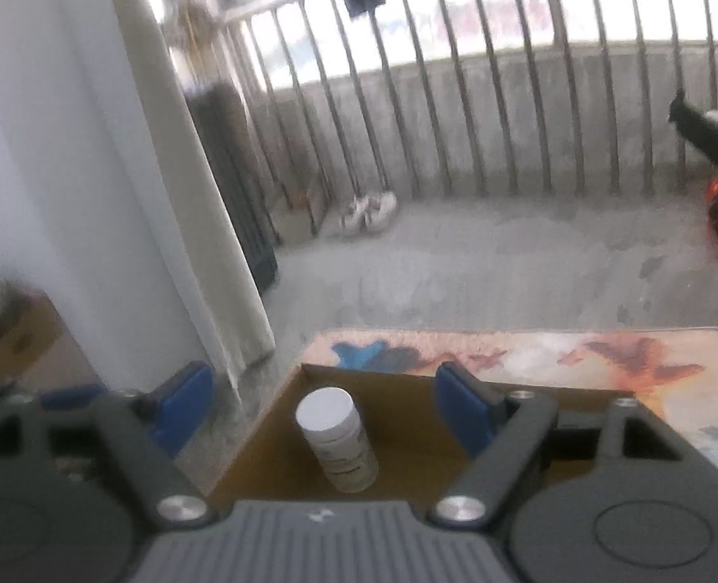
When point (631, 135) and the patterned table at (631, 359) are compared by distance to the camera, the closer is the patterned table at (631, 359).
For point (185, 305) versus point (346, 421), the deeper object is point (185, 305).
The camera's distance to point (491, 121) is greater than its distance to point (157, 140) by 85.7 cm.
